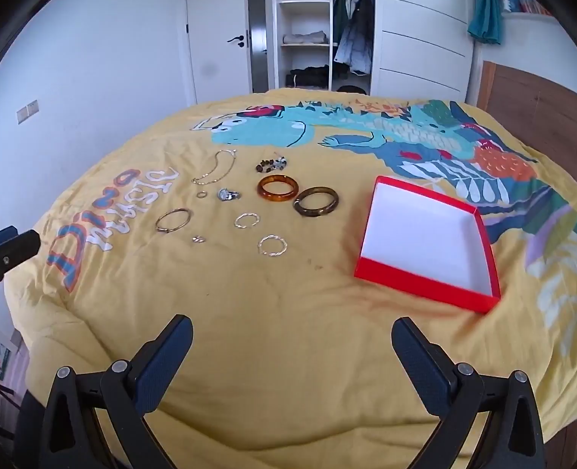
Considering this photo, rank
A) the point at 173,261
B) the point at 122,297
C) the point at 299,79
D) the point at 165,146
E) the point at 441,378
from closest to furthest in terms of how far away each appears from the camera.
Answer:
the point at 441,378, the point at 122,297, the point at 173,261, the point at 165,146, the point at 299,79

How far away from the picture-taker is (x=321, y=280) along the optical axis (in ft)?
0.97

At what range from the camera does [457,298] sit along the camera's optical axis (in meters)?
0.23

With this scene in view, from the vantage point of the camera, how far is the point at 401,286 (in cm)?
26.7

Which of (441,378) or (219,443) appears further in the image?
(219,443)

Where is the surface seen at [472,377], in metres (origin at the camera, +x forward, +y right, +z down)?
(0.049, 0.062, 0.047)

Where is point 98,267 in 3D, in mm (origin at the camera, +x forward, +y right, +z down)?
(281, -307, 46)

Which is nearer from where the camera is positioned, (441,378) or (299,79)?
(441,378)

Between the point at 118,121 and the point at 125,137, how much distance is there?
153mm

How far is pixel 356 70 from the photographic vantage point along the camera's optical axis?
1333mm

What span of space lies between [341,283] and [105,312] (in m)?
0.32

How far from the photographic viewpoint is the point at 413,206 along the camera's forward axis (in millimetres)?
418

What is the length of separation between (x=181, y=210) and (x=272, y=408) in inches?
14.77

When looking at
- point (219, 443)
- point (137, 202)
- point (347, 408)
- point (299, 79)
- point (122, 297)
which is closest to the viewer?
point (219, 443)

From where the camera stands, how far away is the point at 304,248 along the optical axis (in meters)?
0.35

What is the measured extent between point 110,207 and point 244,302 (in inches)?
16.22

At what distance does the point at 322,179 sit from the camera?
1.622 ft

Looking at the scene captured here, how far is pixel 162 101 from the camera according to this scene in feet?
5.24

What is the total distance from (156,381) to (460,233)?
0.50 meters

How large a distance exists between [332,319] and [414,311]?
10.9 cm

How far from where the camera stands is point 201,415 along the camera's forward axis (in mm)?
157

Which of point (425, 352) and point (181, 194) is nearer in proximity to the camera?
point (425, 352)

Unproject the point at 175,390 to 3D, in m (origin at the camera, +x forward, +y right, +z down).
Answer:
(0.170, -0.111, 0.149)
